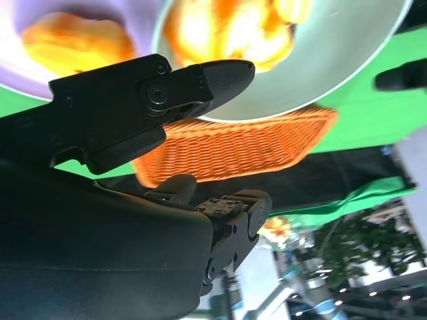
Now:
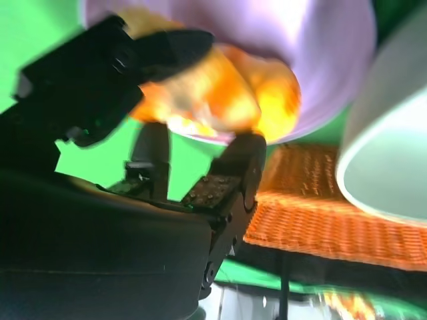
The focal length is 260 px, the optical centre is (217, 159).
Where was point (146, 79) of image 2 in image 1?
on the gripper
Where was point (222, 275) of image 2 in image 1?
hidden
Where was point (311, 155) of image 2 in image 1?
hidden
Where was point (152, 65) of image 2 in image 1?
on the gripper
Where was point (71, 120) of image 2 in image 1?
on the gripper
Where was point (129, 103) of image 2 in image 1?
on the gripper
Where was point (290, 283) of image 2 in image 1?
hidden
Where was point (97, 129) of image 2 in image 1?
on the gripper
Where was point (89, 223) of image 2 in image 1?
on the gripper
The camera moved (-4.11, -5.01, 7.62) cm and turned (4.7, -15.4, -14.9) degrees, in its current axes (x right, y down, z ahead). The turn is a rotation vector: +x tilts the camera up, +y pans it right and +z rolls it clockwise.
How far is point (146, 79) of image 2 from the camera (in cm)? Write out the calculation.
Match in image 1: it moves with the camera, so can't triangulate
Depth ≈ 8.0 cm
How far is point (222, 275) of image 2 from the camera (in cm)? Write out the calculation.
Match in image 1: hidden, so can't triangulate
Depth ≈ 99.3 cm
